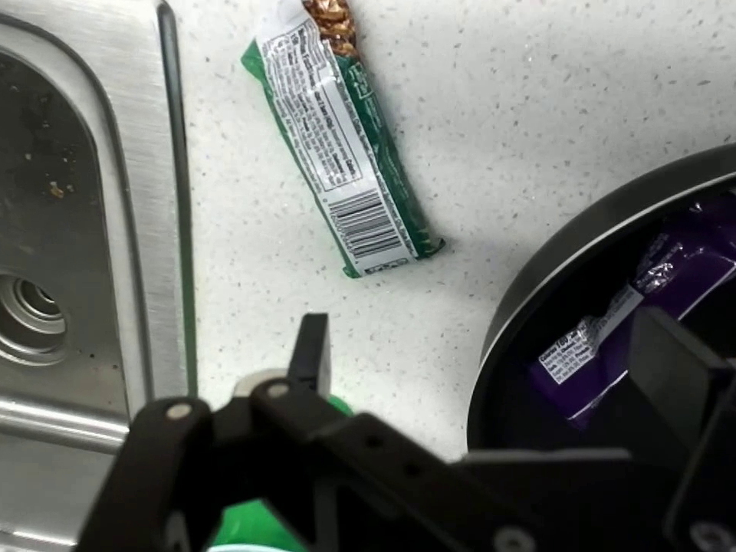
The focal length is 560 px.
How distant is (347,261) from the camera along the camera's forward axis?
10.89 inches

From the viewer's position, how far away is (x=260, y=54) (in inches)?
9.56

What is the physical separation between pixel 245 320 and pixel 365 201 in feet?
0.40

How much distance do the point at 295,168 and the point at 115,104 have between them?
91 mm

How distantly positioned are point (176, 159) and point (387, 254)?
0.12 meters

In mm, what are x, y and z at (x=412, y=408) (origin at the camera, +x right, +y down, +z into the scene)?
(28, 84, 354)

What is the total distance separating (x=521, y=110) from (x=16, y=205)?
16.75 inches

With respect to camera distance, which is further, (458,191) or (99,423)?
(99,423)

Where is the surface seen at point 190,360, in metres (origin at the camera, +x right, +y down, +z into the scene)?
(-0.112, 0.053, 0.355)

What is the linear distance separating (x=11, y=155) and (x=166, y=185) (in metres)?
0.24

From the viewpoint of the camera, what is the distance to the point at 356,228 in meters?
0.26

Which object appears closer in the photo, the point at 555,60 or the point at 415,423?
the point at 555,60

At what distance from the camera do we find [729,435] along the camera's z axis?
9.0 centimetres

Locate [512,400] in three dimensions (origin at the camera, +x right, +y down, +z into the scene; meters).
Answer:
(0.083, 0.072, 0.322)

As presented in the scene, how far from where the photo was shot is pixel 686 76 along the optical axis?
0.768ft

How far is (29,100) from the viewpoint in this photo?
419 millimetres

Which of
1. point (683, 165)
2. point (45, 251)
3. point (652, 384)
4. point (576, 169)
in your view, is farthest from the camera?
point (45, 251)

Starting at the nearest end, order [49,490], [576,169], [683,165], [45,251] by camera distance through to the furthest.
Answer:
[683,165] < [576,169] < [45,251] < [49,490]

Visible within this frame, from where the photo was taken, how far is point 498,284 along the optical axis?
11.78 inches

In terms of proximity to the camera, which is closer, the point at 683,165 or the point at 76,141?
the point at 683,165

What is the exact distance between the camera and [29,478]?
55.7 cm

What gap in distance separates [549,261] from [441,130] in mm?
79

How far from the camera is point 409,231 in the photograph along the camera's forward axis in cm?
26.3
